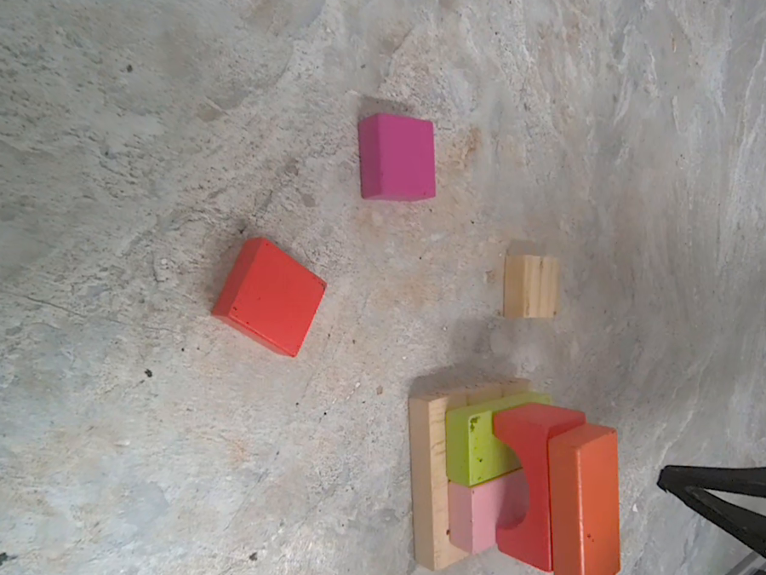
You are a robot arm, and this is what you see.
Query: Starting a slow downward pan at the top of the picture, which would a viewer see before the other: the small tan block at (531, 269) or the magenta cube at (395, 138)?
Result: the magenta cube
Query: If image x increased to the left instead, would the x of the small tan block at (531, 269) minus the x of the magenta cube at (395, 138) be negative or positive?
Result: negative
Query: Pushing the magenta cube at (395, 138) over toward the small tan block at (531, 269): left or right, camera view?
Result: right
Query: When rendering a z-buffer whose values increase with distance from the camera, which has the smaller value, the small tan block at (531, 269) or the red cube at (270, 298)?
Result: the red cube
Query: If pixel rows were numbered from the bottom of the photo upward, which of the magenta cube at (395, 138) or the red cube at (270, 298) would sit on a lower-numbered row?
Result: the red cube
